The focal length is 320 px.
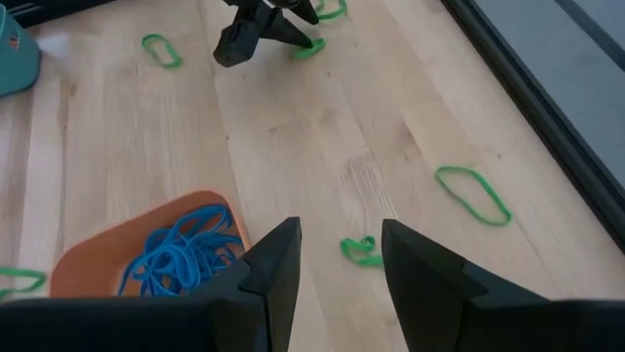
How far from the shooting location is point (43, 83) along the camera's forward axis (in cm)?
41.9

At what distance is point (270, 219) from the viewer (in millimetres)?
307

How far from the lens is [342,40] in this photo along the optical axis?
0.388 m

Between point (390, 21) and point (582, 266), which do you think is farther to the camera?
point (390, 21)

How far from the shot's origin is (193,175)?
1.104ft

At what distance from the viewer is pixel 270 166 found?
0.330 meters

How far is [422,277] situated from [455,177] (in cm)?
25.1

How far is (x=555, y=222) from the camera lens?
27.5 cm

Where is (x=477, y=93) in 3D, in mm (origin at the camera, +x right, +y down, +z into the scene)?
(172, -90, 336)

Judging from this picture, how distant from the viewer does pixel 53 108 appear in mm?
399

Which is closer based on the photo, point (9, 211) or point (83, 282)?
point (83, 282)

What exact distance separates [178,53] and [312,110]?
20.5 cm

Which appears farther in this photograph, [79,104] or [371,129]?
[79,104]

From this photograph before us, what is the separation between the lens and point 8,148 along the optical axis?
0.381 metres

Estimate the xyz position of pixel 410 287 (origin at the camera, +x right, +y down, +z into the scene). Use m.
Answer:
(0.025, 0.029, 0.083)

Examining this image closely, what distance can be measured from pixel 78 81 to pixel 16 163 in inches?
4.90

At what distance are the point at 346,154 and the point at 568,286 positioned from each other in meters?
0.217

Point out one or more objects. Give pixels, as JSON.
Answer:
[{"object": "small twisted green band", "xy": [360, 251]}]
